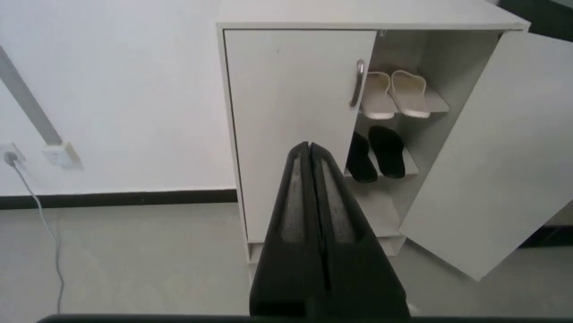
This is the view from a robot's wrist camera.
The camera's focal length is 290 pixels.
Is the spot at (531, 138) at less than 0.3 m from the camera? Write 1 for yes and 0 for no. 0
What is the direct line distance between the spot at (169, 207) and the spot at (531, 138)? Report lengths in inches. approximately 44.0 in
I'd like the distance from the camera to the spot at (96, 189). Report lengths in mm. approximately 1074 mm
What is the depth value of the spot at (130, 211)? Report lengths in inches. approximately 44.2 in
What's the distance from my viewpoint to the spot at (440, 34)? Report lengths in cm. approximately 71.4 cm
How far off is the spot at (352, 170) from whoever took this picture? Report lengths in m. approximately 0.815 m
